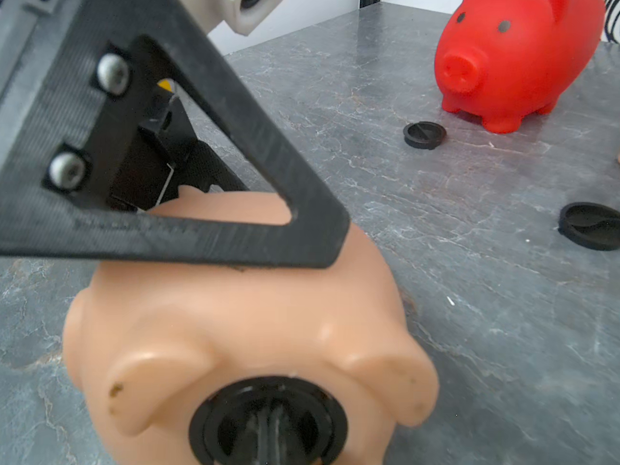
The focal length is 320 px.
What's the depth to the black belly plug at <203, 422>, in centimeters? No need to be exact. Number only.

8

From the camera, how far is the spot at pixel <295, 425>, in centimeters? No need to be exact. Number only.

8

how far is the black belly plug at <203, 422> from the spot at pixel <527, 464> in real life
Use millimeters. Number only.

137

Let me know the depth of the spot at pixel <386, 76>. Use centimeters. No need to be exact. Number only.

42

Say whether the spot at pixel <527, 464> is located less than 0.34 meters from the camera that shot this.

yep

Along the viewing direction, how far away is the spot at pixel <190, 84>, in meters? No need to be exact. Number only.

0.07

